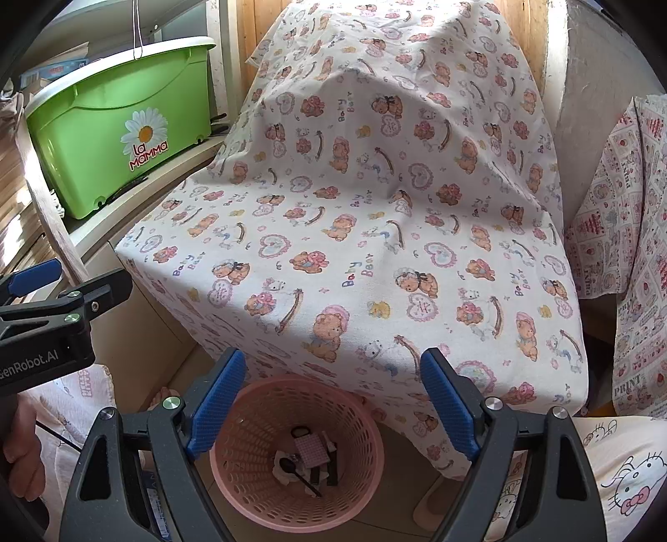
Straight-line distance, the pink perforated trash basket seen at x=250, y=417 to the bear-print cloth seen at x=375, y=234: 35.5 cm.
Between the pink perforated trash basket seen at x=250, y=417 and the bear-print cloth seen at x=375, y=234, the one that comes first in depth is the bear-print cloth.
In camera coordinates, the surface at x=375, y=304 has a depth of 19.3 cm.
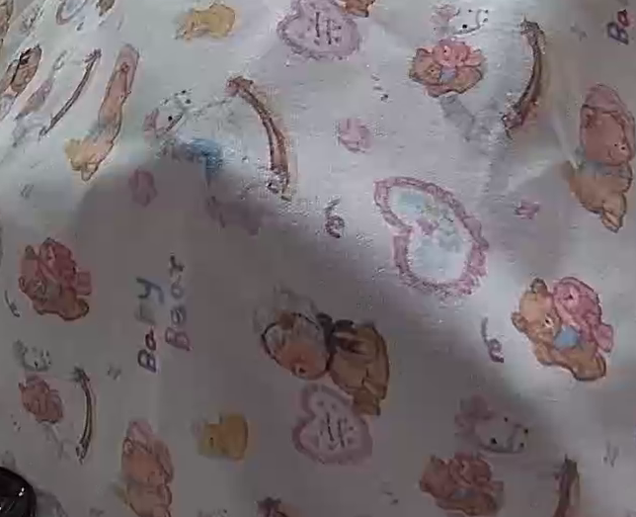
Straight-line distance, the surface at x=600, y=352 to the teddy-bear print cloth seen at x=446, y=257: 5.2 cm.
In camera coordinates, the surface at x=557, y=104 has a depth of 17.7 cm.
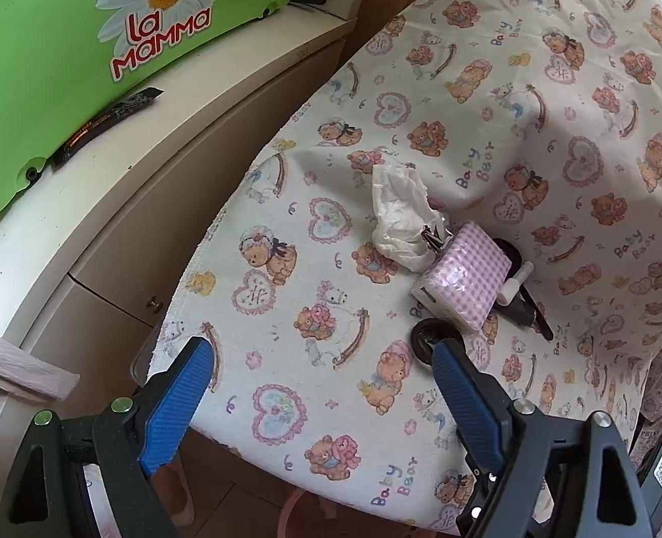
Straight-line distance, the pink checked tissue pack seen at x=467, y=280 to the crumpled white tissue seen at x=399, y=217: 6.4 cm.
In camera coordinates, the crumpled white tissue seen at x=399, y=217 has a depth of 20.4 cm.
